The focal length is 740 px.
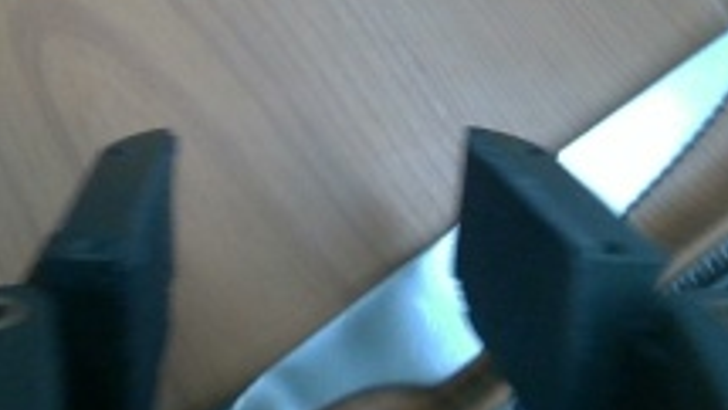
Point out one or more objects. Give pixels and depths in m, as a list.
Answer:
- blade (408,326): 0.143 m

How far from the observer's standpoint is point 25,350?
0.060 metres

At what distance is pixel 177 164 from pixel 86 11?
39mm

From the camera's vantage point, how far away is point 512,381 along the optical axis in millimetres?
91

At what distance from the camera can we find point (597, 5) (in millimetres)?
154

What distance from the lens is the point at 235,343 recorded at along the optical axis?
0.468ft

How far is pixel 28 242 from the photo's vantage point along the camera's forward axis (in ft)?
0.463

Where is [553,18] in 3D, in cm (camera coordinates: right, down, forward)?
(3.8, -3.8, 15.3)

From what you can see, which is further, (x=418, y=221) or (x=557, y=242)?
(x=418, y=221)

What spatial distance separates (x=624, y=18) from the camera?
15.4 centimetres

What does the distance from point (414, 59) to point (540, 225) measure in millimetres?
76

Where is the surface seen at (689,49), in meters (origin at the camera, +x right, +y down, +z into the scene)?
(0.063, -0.031, 0.154)

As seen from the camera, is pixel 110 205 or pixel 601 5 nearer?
pixel 110 205

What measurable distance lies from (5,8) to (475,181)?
10.8 centimetres

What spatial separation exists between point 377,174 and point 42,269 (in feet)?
0.285

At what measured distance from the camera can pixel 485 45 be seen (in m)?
0.152

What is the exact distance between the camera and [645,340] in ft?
0.247
